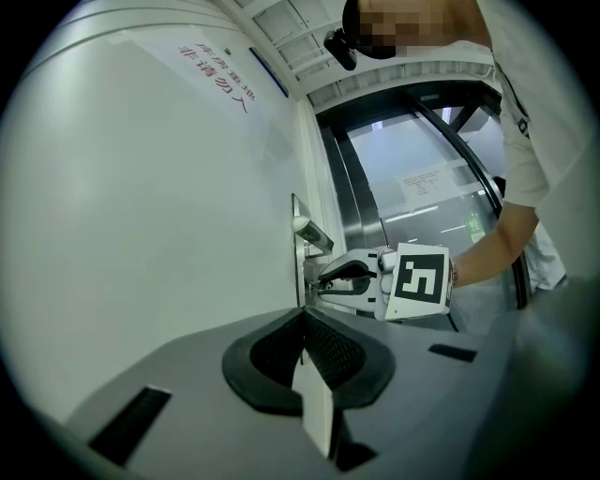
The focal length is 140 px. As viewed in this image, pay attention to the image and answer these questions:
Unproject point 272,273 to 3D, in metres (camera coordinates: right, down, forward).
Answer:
(-0.040, 0.047, 0.189)

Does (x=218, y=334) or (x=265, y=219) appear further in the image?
(x=265, y=219)

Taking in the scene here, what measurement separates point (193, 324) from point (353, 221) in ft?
2.399

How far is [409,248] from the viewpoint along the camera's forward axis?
0.467ft

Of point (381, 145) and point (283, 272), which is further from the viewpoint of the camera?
point (381, 145)

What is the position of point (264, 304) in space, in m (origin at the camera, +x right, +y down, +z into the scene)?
(-0.045, 0.080, 0.162)

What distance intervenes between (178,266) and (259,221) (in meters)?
0.118

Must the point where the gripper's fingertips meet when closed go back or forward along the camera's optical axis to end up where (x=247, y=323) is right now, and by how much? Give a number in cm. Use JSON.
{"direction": "back", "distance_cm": 3.3}

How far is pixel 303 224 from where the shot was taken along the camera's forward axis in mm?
160

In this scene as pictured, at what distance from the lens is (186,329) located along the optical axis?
0.080 metres

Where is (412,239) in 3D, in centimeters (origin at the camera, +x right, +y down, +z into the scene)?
(54.2, 0.1, 58.3)

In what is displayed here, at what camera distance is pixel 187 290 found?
9.1 centimetres

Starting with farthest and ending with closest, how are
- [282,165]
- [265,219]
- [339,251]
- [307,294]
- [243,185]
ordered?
1. [339,251]
2. [282,165]
3. [307,294]
4. [265,219]
5. [243,185]

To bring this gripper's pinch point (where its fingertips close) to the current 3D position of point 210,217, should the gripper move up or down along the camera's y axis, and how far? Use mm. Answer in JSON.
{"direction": "up", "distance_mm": 75}

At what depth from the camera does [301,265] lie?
0.251 metres

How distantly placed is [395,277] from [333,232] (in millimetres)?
245

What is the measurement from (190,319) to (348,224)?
2.339 feet

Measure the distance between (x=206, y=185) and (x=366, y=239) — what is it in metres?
0.712

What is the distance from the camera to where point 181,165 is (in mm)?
102

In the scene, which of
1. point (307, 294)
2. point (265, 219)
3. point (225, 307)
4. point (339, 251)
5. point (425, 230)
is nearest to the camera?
point (225, 307)

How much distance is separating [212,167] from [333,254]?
302 millimetres

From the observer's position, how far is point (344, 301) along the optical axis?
0.199 meters

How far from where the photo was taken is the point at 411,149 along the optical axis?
0.672m

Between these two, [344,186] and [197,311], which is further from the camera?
[344,186]

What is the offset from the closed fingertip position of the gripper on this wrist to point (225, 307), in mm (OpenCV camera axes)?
(-79, 12, 7)

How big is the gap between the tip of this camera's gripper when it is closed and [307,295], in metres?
0.137

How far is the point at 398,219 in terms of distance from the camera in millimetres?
637
